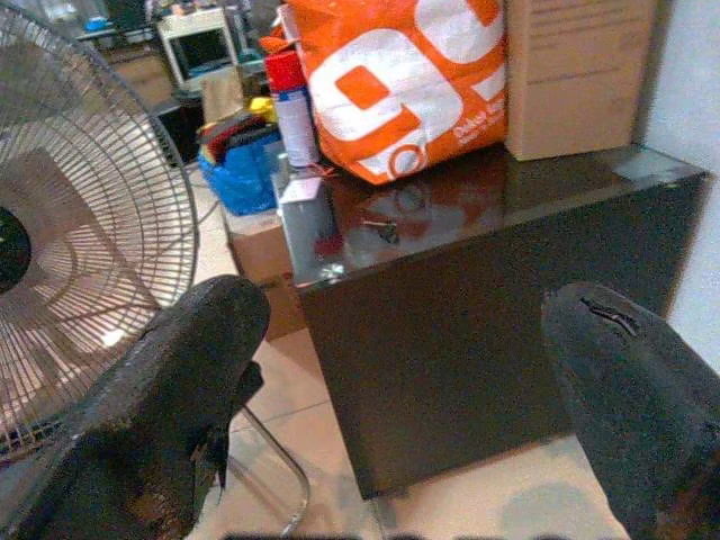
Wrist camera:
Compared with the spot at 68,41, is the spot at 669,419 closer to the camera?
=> yes
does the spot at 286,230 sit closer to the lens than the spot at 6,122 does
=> no
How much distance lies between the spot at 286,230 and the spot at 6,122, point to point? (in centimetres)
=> 32.8 centimeters
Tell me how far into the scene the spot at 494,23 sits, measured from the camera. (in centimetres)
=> 61.2 centimeters
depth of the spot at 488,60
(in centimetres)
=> 63.7 centimeters
